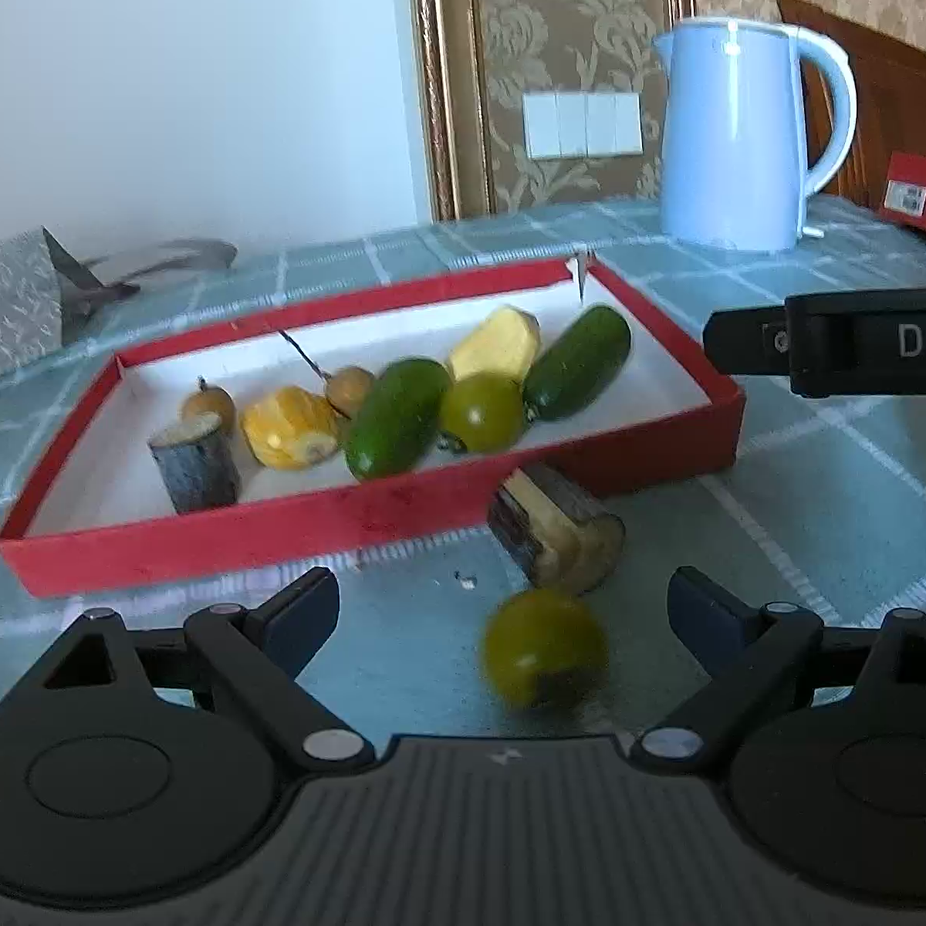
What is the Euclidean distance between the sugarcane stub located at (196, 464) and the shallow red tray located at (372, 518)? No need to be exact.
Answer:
83 millimetres
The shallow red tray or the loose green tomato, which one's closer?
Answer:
the loose green tomato
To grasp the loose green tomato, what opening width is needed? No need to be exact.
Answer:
34 millimetres
